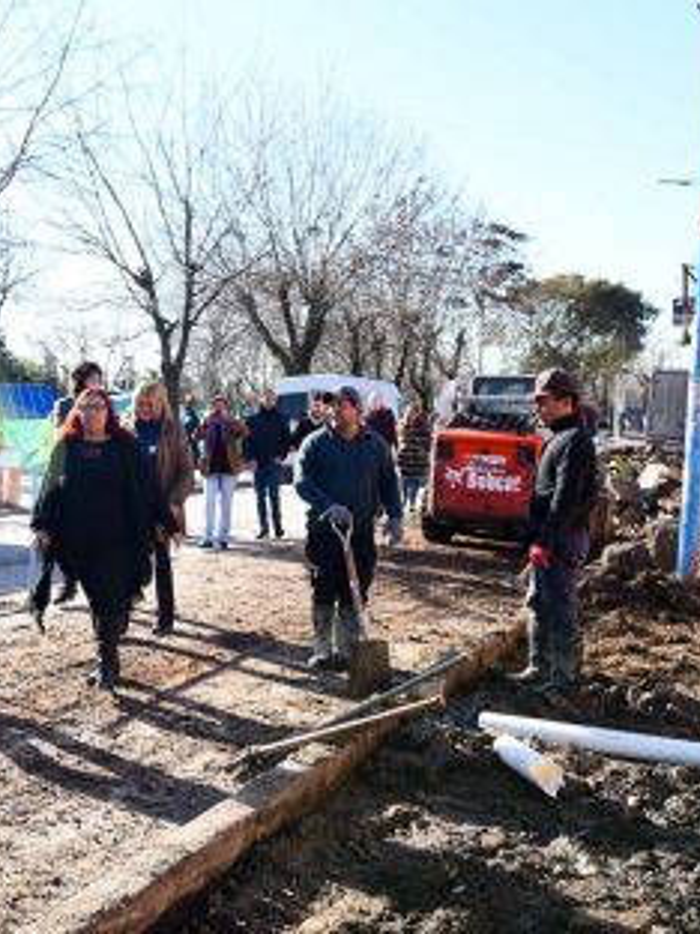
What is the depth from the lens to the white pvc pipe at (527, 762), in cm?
520.5
